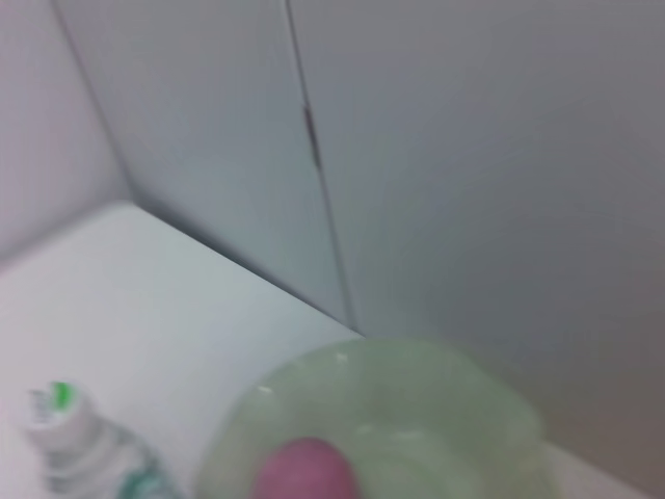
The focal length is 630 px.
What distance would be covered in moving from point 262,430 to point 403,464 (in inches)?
3.91

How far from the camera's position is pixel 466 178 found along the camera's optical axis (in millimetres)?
347

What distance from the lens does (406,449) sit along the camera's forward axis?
0.44 m

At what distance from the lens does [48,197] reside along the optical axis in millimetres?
738

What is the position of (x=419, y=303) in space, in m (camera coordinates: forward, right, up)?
(0.448, 0.057, -0.037)

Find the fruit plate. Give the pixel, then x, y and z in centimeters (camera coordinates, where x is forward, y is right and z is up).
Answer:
(416,395), at (44.2, 5.4, -10.1)

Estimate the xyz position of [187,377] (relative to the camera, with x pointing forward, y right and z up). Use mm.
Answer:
(535, -128, -107)

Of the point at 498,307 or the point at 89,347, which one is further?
the point at 89,347

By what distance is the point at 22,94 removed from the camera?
0.68 meters

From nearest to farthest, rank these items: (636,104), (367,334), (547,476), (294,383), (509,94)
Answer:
(636,104) < (509,94) < (547,476) < (294,383) < (367,334)

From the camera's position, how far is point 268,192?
0.53 metres

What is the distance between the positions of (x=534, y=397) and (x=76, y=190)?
1.926ft

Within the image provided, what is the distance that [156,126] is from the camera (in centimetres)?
63.2

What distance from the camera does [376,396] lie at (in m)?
0.45

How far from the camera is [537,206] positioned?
322 mm

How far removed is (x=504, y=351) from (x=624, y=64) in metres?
0.21

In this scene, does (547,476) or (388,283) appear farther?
(388,283)
